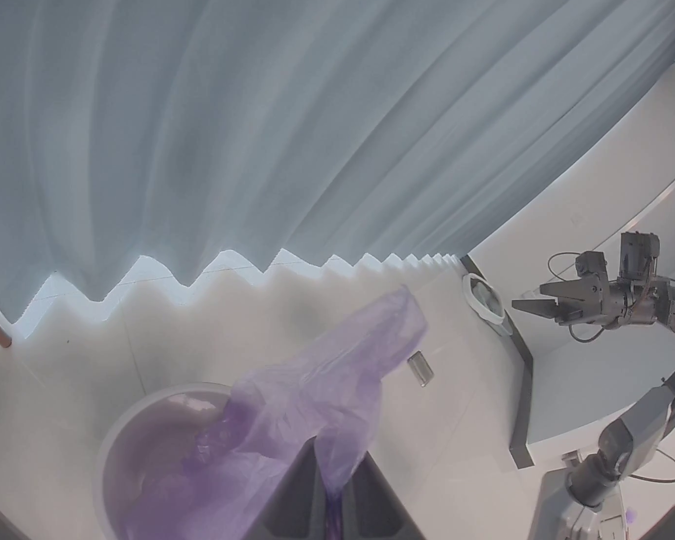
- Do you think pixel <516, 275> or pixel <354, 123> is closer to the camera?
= pixel <354, 123>
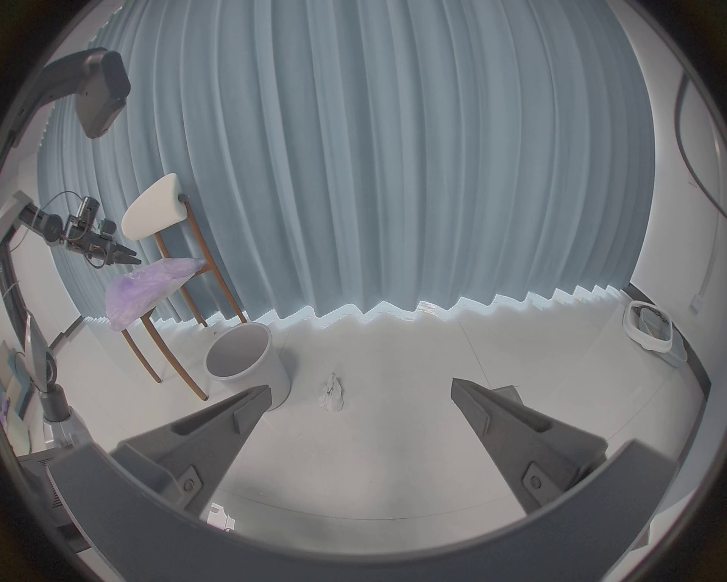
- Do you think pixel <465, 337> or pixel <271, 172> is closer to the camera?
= pixel <271, 172>
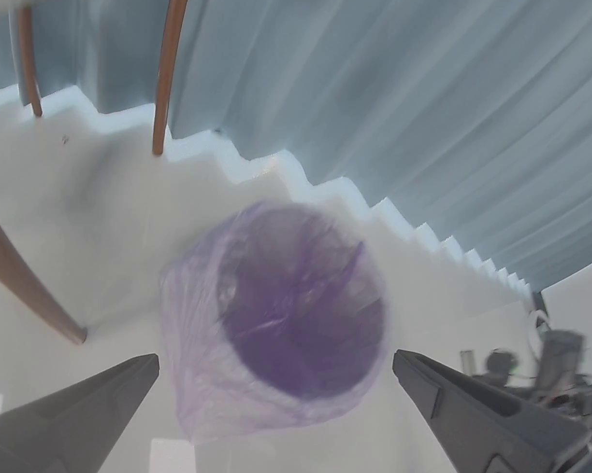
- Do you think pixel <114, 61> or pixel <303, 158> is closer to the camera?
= pixel <114, 61>
